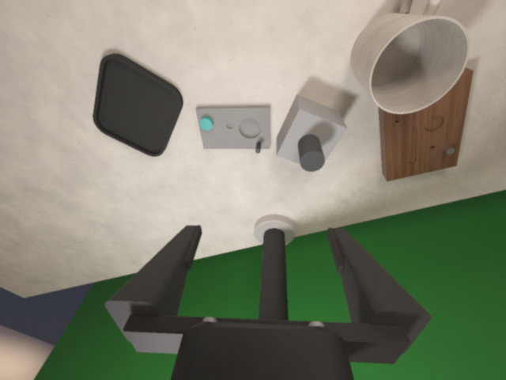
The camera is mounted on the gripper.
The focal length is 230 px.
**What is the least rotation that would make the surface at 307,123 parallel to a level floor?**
0°

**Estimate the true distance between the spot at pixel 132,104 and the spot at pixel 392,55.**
37 cm

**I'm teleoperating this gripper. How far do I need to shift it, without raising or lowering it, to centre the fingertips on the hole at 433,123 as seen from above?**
23 cm

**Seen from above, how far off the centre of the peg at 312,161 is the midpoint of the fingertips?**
8 cm

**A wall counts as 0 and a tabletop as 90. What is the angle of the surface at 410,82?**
2°

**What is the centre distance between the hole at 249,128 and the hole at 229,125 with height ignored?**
3 cm

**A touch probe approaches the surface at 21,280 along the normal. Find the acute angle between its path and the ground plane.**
90°

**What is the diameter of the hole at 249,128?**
3 cm

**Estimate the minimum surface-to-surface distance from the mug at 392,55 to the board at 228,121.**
12 cm

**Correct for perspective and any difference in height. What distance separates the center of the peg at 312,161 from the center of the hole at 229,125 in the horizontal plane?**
12 cm

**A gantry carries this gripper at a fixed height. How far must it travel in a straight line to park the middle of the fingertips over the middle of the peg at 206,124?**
11 cm

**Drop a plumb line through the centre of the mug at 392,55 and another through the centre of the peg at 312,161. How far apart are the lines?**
13 cm

